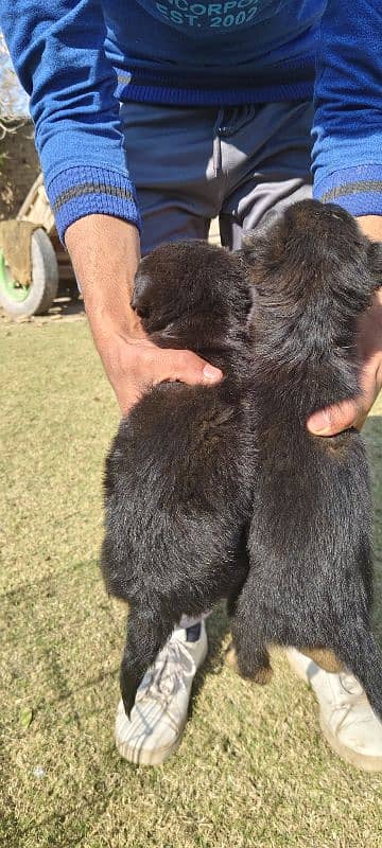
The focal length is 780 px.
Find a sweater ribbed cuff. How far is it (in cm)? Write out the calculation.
Pixel: (90, 195)
Opposite edges: (48, 195), (134, 196)
Size in pixels = √((134 − 48)² + (196 − 195)²) = 86 px
True size ≈ 10.1 cm
Depth = focal length × true size / size in pixels = 780 × 10.1 / 86 = 91.6 cm
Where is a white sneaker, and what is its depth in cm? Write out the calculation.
Pixel: (161, 702)
Opposite edges: (134, 762), (201, 621)
Size in pixels = √((201 − 134)² + (762 − 621)²) = 156 px
True size ≈ 21.6 cm
Depth = focal length × true size / size in pixels = 780 × 21.6 / 156 = 108.0 cm
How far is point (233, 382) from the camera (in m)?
0.809
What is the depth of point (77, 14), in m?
0.913
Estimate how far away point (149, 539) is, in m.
0.782
